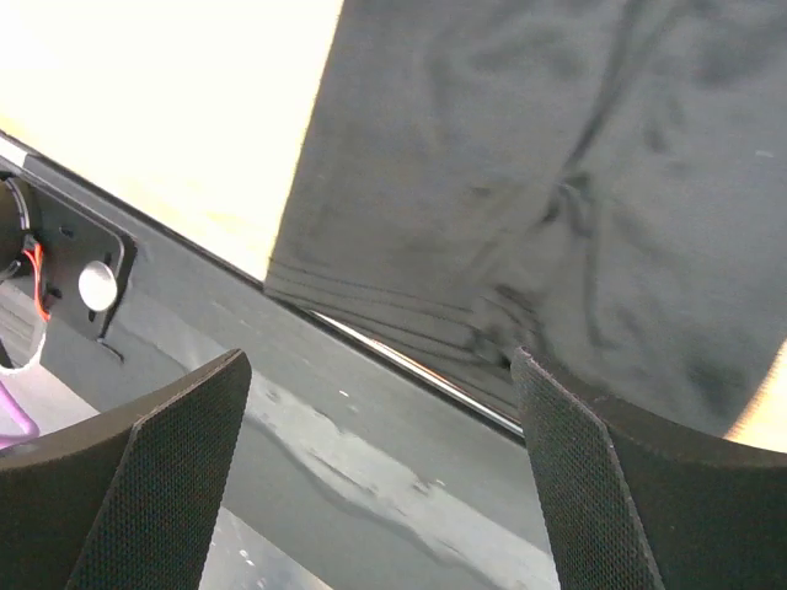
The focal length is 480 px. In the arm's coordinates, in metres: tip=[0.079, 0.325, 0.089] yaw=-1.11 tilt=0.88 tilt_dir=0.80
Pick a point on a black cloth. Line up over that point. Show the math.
Black cloth: at (550, 177)
Going straight down, the gripper lands at: (444, 332)
Offset right in the picture ≈ 0.045 m
Offset up in the picture ≈ 0.065 m
Picture right, in the arm's axes = (cos(yaw), sin(yaw)) = (cos(-1.11), sin(-1.11)) = (0.445, -0.896)
Picture up, in the arm's axes = (-sin(yaw), cos(yaw)) = (0.896, 0.445)
Move = offset right · picture right + offset up · picture up = 0.045 · (0.445, -0.896) + 0.065 · (0.896, 0.445) = (0.078, -0.011) m
Target = tip + move = (0.079, 0.325) + (0.078, -0.011) = (0.157, 0.314) m
Distance to move = √(0.078² + (-0.011)²) = 0.079 m
Lined up already (within 0.02 m)? 0.079 ≥ 0.02, so no
